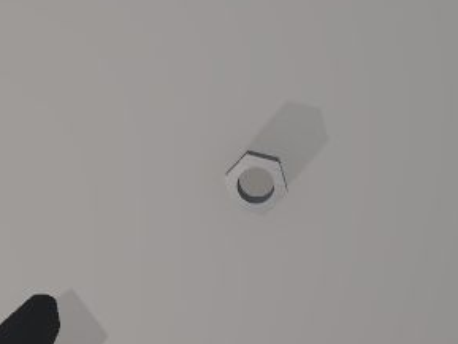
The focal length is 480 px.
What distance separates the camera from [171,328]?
0.813 feet

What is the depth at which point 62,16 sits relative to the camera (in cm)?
22.4

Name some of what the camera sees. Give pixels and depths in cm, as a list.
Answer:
- nut (249, 200): 22.1 cm

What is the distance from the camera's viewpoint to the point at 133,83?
22.6 centimetres

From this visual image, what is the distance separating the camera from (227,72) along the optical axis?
0.725ft

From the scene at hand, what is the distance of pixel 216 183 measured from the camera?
0.231 metres

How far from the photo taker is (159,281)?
0.798ft

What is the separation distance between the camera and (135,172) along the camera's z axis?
234mm

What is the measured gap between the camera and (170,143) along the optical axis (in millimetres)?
230
